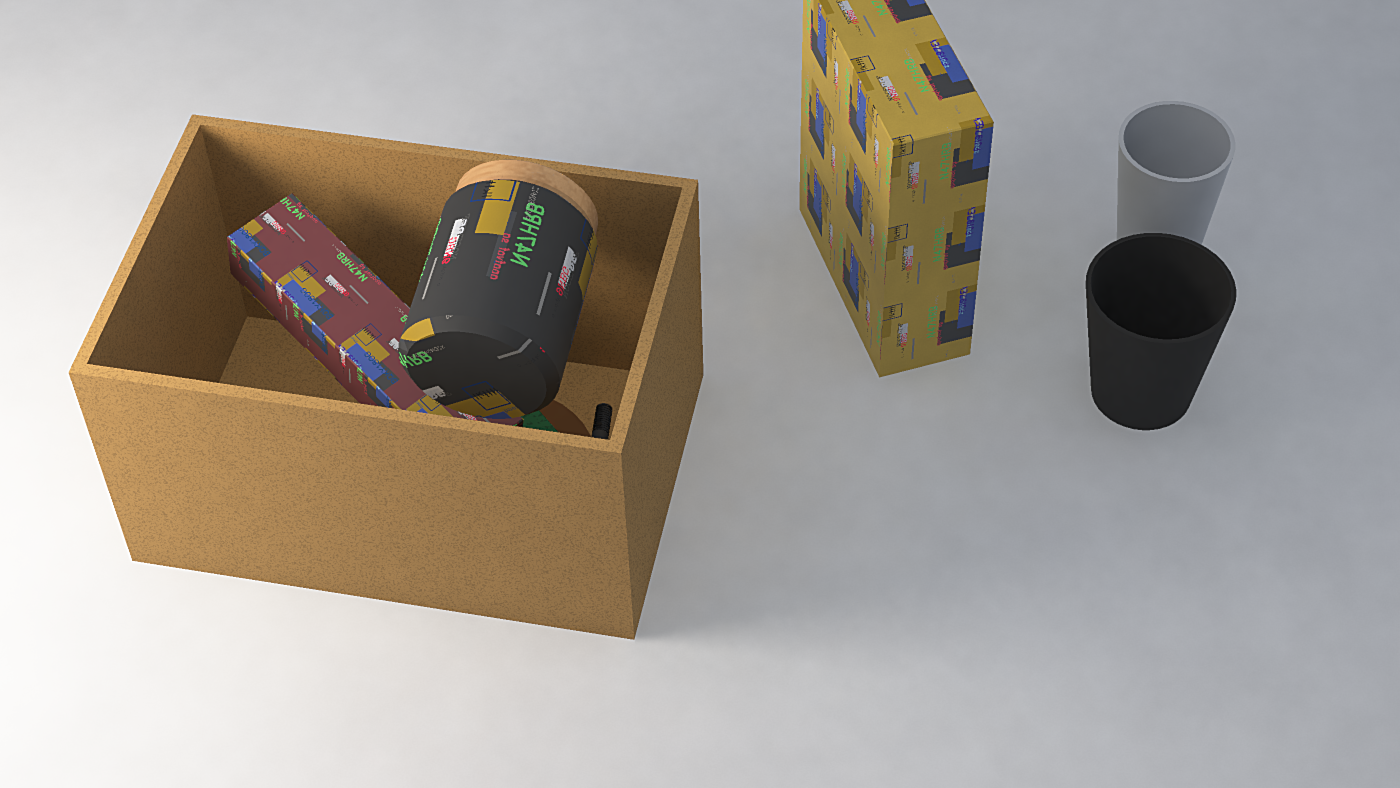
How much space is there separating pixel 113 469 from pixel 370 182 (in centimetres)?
22.3

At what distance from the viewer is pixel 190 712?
1345mm

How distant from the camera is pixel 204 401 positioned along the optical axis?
1.277 m

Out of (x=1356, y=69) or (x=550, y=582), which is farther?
(x=1356, y=69)

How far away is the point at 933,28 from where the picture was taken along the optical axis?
1.397 metres

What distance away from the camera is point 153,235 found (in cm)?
135.3

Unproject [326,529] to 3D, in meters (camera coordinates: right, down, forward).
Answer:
(-0.208, 0.075, 1.347)

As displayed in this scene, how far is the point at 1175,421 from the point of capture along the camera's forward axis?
146.2 cm

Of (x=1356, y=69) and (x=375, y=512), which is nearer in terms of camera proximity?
(x=375, y=512)

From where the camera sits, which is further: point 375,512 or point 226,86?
point 226,86

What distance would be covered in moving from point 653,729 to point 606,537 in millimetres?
115

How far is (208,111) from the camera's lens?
5.427ft

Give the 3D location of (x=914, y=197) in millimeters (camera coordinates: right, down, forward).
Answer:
(122, -112, 1375)

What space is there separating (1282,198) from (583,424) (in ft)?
1.624

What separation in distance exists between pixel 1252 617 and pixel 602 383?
1.354 feet

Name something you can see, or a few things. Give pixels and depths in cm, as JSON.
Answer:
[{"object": "cup", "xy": [1172, 154], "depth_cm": 151.5}]

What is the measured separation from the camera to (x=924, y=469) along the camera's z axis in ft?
4.738

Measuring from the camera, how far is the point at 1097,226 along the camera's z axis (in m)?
1.569
